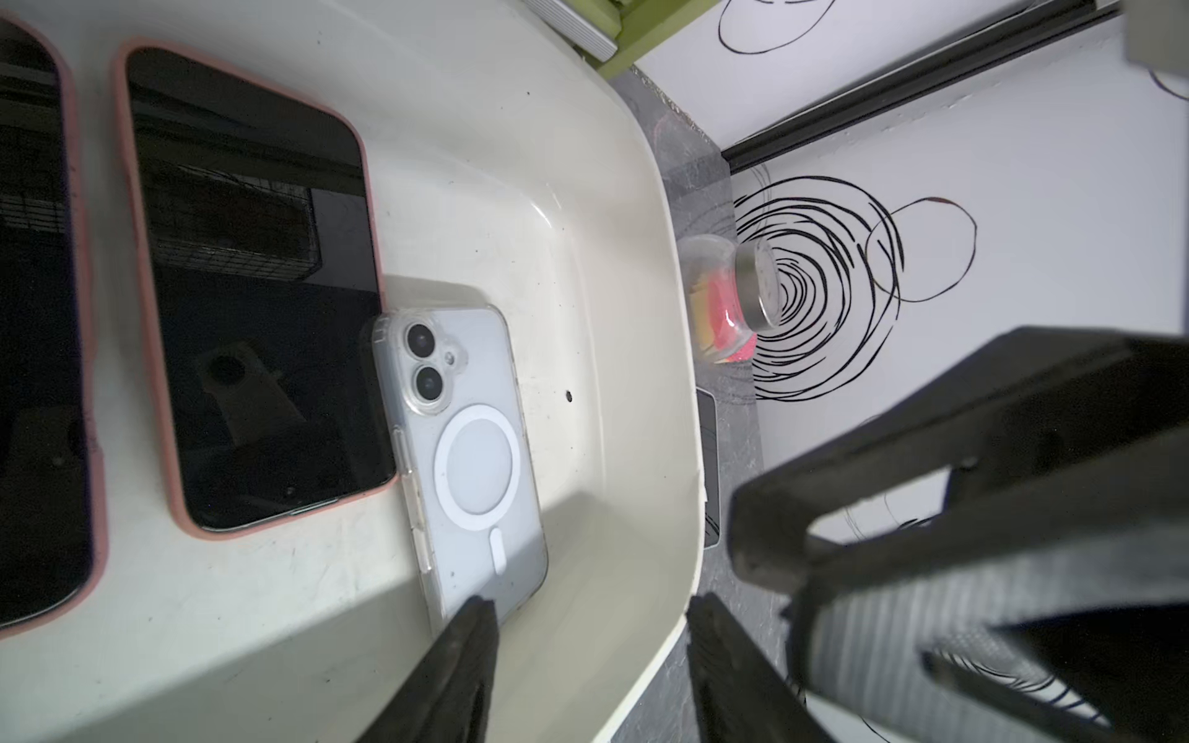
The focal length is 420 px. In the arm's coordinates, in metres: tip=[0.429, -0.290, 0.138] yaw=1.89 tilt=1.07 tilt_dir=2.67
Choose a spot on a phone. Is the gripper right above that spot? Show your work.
Phone: at (443, 351)
Where the gripper would land: (353, 547)
Offset right in the image ≈ 0.025 m
Offset up in the image ≈ 0.078 m
Image right, in the arm's axes = (cos(yaw), sin(yaw)) = (cos(1.89), sin(1.89)) = (-0.314, 0.949)
Image up, in the arm's axes = (-sin(yaw), cos(yaw)) = (-0.949, -0.314)
Move = offset right * image right + offset up * image up = 0.025 * (-0.314, 0.949) + 0.078 * (-0.949, -0.314) = (-0.082, -0.001) m
Goal = tip + move = (0.429, -0.290) + (-0.082, -0.001) = (0.347, -0.291) m
Length of the move = sqrt((-0.082)^2 + (-0.001)^2) = 0.082 m
Lined up (within 0.02 m)? 0.082 >= 0.02, so no
